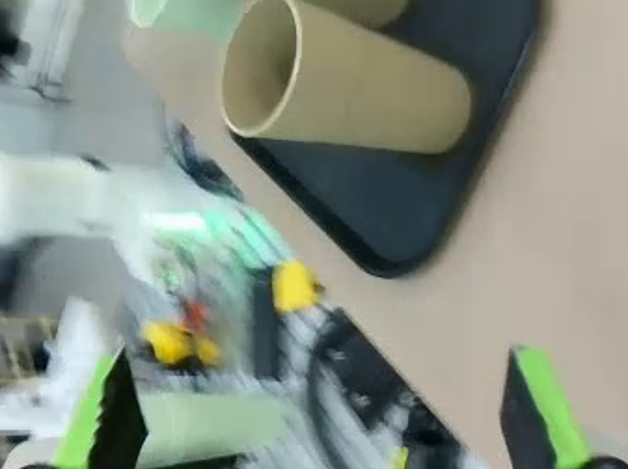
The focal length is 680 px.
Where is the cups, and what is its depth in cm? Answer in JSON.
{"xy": [341, 79], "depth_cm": 37.4}
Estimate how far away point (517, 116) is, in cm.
43.1
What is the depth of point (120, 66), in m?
3.33
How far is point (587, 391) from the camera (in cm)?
36.5
